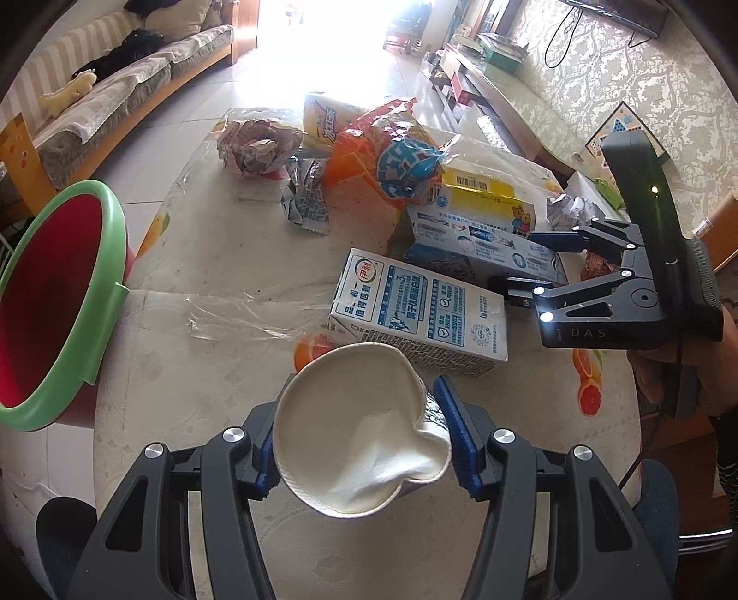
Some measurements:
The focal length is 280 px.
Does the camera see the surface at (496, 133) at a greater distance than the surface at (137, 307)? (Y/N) Y
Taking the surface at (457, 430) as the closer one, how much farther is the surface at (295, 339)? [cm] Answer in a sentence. The surface at (295, 339) is 10.0 centimeters farther back.
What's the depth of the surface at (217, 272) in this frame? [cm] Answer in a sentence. I'd say 18.8 centimeters.
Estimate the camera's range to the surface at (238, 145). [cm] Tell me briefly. 19.7 centimeters, roughly.
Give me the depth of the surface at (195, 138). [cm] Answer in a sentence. I'd estimate 88.5 centimeters.
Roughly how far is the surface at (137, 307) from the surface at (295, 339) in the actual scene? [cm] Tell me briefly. About 13.0 centimeters apart.
